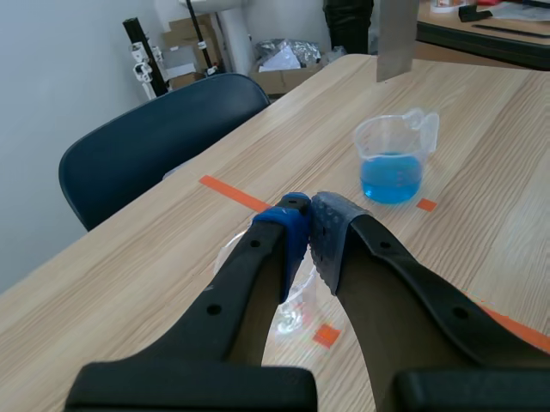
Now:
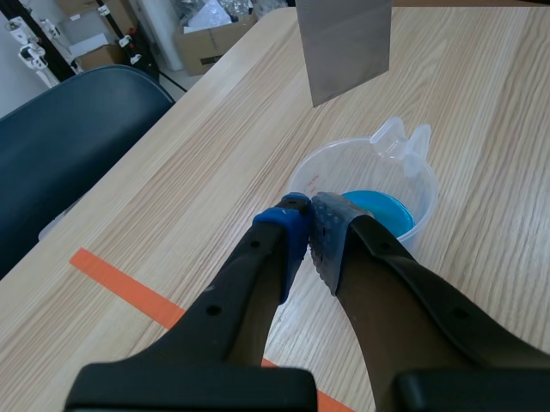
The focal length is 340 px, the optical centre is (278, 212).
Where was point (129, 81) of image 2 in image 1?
[241, 85]
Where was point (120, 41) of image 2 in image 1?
[208, 70]
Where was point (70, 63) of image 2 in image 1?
[165, 81]
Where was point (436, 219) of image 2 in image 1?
[439, 176]
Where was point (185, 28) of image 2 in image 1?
[260, 67]
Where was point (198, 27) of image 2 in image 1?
[272, 68]
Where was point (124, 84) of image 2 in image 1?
[239, 86]
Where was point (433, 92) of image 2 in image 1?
[451, 113]
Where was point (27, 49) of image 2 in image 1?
[140, 66]
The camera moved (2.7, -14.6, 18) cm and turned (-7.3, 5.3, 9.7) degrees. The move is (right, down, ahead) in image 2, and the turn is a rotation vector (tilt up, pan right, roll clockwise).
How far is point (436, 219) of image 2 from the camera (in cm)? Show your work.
Match in image 1: (439, 176)
Lens distortion: small
Without the rotation = (439, 176) rotated by (7.3, -5.3, -9.7) degrees = (394, 110)
Parallax in y = 110 − 219 = -109 px
Pixels from centre = 110 − 212 = -102 px
Depth = (focal length × move down − pixels from centre × move ahead) ÷ parallax = (340 × (-14.6) − (-102) × 18) ÷ (-109) = (-4964 − (-1836)) ÷ (-109) = -3128 ÷ (-109) = 28.7 cm
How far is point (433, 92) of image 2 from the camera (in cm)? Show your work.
Match in image 1: (451, 113)
Lens distortion: small
Without the rotation = (451, 113) rotated by (7.3, -5.3, -9.7) degrees = (398, 43)
Parallax in y = 43 − 92 = -49 px
Pixels from centre = 43 − 212 = -169 px
Depth = (focal length × move down − pixels from centre × move ahead) ÷ parallax = (340 × (-14.6) − (-169) × 18) ÷ (-49) = (-4964 − (-3042)) ÷ (-49) = -1922 ÷ (-49) = 39.2 cm
